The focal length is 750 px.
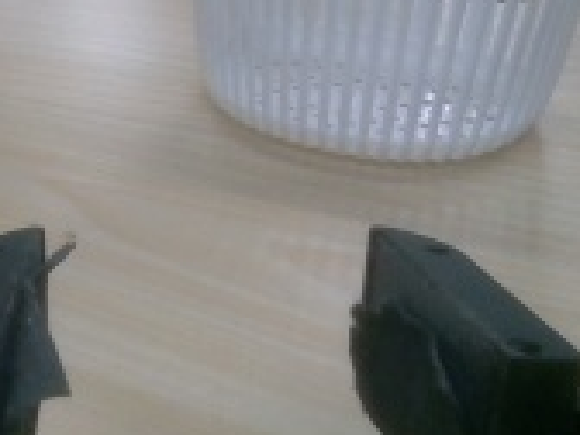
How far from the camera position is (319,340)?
191mm

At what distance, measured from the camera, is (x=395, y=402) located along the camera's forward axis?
0.309 ft

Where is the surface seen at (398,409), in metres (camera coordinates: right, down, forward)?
(0.012, 0.023, 0.094)

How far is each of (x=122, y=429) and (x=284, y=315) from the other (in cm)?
5.5

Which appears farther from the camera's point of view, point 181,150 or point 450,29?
point 181,150

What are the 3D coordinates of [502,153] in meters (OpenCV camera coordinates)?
(0.069, -0.021, 0.274)

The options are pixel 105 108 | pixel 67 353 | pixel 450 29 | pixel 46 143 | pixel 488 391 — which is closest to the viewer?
pixel 488 391

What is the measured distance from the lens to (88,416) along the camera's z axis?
0.537 feet

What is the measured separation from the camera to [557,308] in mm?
209

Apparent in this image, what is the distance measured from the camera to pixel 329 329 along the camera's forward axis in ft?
0.638

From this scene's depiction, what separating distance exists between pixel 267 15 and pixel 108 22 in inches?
5.80

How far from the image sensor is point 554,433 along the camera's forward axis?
0.075 metres

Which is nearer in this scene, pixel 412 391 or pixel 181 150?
pixel 412 391

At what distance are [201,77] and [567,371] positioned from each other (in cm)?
26.1

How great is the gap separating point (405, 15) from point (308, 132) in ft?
0.171

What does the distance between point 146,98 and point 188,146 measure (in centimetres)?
4.3

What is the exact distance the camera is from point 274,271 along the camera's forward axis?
213 millimetres

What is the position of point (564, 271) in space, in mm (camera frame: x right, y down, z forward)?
(73, 15, 223)

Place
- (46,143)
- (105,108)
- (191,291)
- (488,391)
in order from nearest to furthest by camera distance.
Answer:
1. (488,391)
2. (191,291)
3. (46,143)
4. (105,108)

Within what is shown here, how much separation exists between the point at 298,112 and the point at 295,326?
90mm

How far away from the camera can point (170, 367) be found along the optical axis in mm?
179

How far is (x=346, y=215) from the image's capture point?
23.8cm

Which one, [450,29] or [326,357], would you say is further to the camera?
[450,29]
